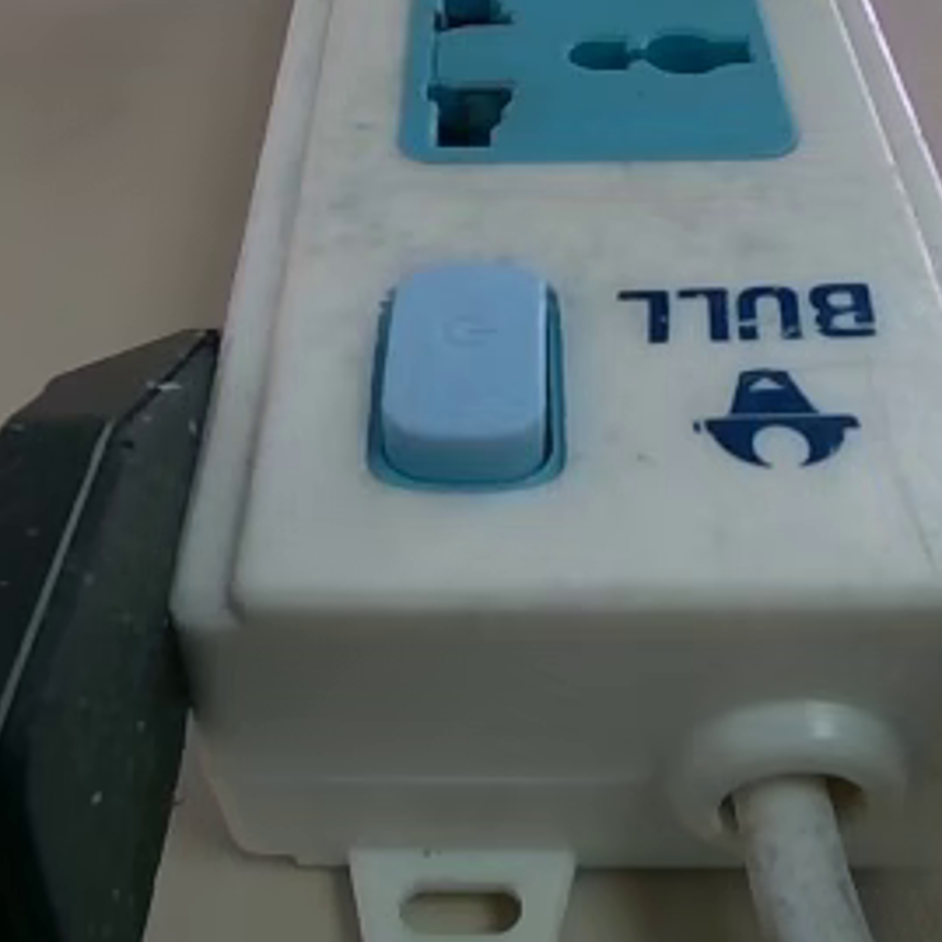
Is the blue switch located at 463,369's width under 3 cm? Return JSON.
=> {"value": true}
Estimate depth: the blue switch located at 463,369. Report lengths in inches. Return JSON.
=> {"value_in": 3.6}
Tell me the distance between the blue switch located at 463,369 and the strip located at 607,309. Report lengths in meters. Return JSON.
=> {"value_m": 0.014}
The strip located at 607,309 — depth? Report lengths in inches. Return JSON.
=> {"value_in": 4.0}
